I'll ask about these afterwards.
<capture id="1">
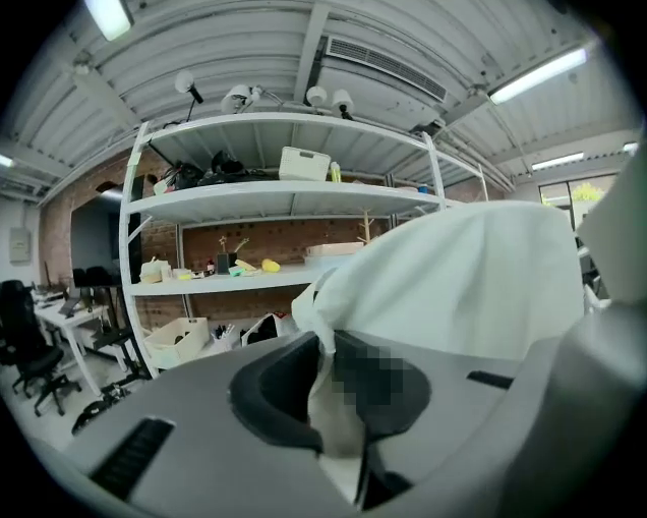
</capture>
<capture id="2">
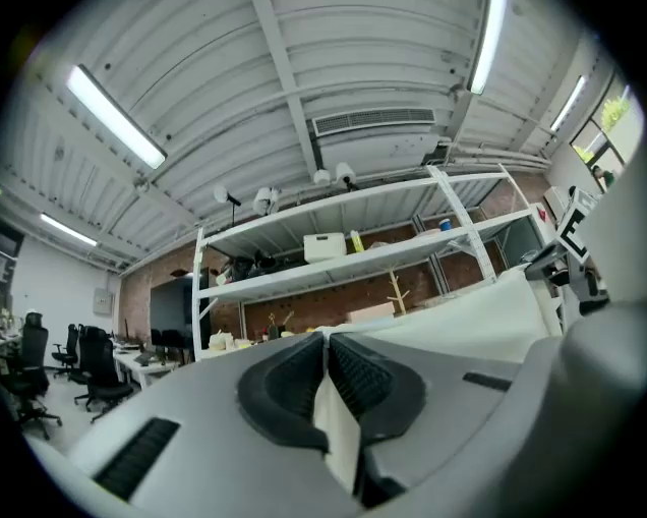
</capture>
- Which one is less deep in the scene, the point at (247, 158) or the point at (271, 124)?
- the point at (271, 124)
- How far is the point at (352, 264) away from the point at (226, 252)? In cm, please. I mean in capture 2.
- 117.7 centimeters
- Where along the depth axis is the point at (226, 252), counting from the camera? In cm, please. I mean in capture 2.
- 130.9 centimeters
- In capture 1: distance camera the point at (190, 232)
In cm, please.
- 104.1 centimeters
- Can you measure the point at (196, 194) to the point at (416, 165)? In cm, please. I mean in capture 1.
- 165.8 centimeters
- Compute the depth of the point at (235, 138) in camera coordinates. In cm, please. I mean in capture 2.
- 120.0 centimeters
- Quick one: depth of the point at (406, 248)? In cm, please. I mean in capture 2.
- 79.7 centimeters
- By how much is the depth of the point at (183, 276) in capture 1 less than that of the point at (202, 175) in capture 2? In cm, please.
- 81.9 centimeters
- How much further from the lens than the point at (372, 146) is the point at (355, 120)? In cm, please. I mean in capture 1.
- 32.0 centimeters
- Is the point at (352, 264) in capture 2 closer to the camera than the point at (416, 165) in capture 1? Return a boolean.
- true
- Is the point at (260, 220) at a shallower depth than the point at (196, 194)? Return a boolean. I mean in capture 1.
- false
